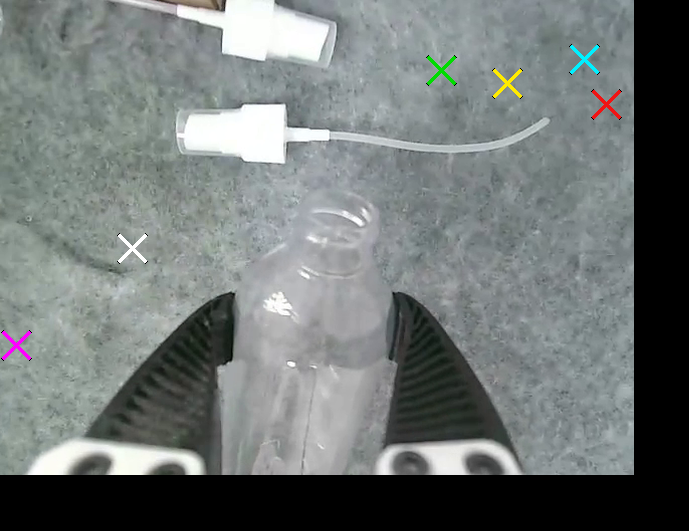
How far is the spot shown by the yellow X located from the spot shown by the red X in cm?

4.8

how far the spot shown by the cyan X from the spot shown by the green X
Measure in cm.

6.5

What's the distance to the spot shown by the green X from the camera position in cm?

19.8

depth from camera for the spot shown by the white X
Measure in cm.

20.3

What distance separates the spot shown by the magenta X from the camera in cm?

20.7

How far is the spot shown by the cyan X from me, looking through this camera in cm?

19.9

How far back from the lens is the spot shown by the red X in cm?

20.3

